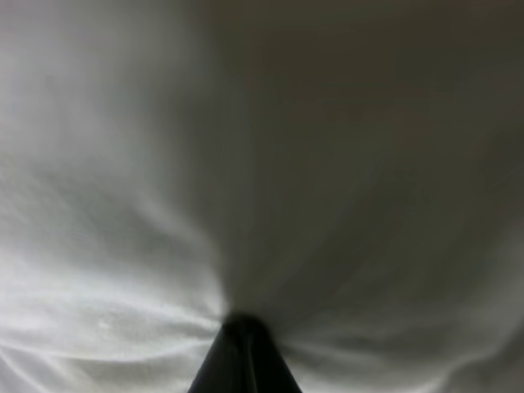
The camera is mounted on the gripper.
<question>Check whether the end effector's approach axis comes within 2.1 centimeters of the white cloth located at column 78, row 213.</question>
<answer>no</answer>
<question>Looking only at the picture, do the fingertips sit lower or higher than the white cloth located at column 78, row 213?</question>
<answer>lower</answer>
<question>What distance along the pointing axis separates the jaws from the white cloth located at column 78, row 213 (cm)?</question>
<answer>2.1 centimeters</answer>
